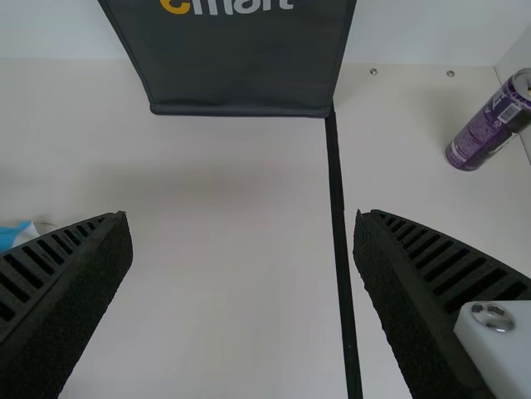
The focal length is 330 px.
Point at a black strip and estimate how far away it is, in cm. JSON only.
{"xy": [333, 145], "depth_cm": 52.0}
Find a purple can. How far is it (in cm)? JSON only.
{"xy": [504, 116], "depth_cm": 39.7}
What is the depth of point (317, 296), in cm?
42.2
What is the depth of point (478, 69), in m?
0.596
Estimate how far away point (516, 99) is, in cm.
37.7
